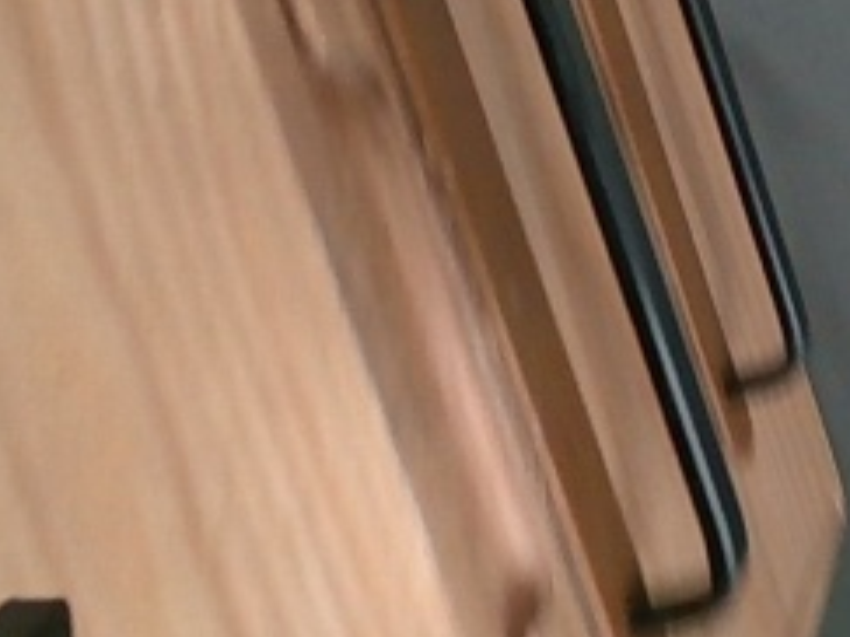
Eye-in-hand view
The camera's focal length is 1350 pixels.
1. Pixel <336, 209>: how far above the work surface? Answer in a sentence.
Pixel <336, 209> is 13.3 in above the work surface.
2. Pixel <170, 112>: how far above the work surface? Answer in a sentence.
Relative to the work surface, the height of pixel <170, 112> is 13.5 in.
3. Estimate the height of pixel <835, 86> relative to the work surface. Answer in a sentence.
Pixel <835, 86> is 0.0 in above the work surface.
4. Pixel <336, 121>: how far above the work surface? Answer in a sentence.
Pixel <336, 121> is 12.9 in above the work surface.
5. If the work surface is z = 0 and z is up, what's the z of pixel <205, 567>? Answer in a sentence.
Measured up from the work surface, pixel <205, 567> is at 13.6 in.
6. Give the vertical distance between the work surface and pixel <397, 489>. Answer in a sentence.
Pixel <397, 489> is 13.7 in above the work surface.
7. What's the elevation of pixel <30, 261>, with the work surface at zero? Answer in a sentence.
Pixel <30, 261> is 13.5 in above the work surface.
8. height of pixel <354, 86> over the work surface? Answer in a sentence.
Relative to the work surface, the height of pixel <354, 86> is 12.6 in.
